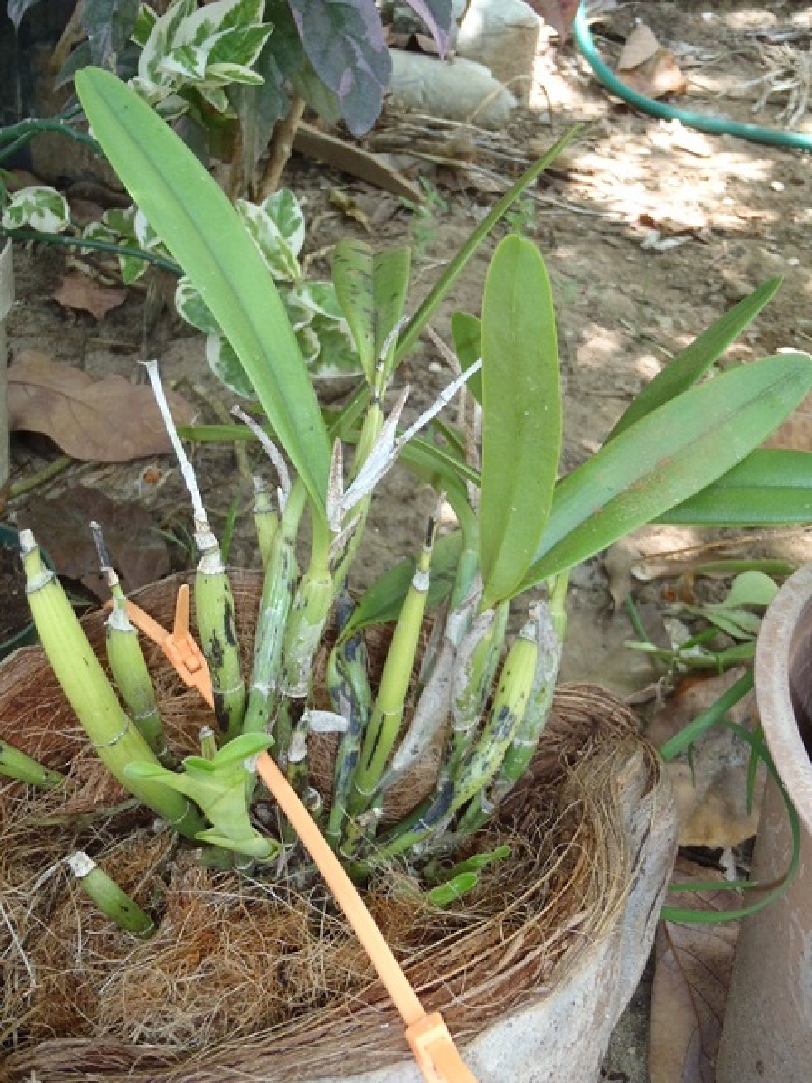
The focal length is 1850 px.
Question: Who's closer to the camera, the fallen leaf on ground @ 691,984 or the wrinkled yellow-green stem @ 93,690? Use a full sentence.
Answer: Out of the fallen leaf on ground @ 691,984 and the wrinkled yellow-green stem @ 93,690, closest to the camera is the wrinkled yellow-green stem.

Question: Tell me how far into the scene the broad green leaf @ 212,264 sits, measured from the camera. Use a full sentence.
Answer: From the lens, the broad green leaf @ 212,264 is about 71.5 centimeters away.

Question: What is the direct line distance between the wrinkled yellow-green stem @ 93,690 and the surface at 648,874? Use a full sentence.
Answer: Going straight from the wrinkled yellow-green stem @ 93,690 to the surface at 648,874 covers 27.4 centimeters.

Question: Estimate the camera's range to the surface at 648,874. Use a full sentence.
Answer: The distance between the lens and the surface at 648,874 is 84.1 centimeters.

